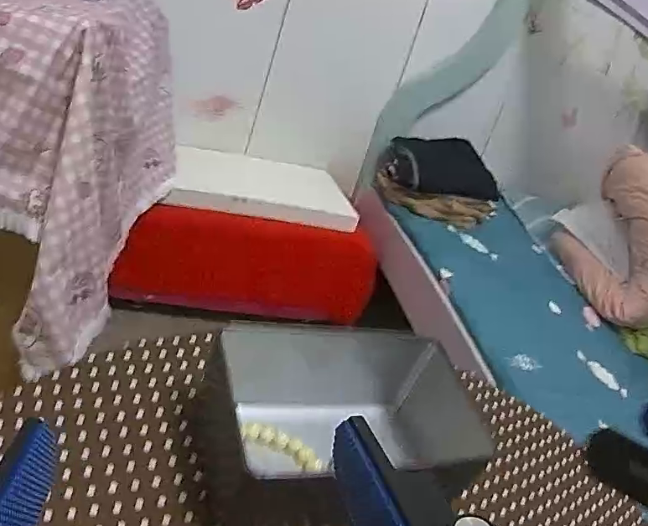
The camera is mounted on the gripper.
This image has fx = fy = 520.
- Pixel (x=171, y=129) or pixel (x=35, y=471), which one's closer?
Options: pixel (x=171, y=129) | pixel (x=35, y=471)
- pixel (x=35, y=471)
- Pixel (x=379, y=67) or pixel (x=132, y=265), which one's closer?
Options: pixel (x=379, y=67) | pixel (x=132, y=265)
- pixel (x=132, y=265)
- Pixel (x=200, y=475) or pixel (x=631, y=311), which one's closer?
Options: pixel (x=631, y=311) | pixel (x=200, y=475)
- pixel (x=200, y=475)
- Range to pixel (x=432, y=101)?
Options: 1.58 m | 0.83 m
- 1.58 m
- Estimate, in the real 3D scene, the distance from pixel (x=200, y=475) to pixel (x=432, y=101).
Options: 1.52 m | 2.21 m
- 1.52 m
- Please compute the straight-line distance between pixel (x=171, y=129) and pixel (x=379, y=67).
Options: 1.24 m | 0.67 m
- 0.67 m
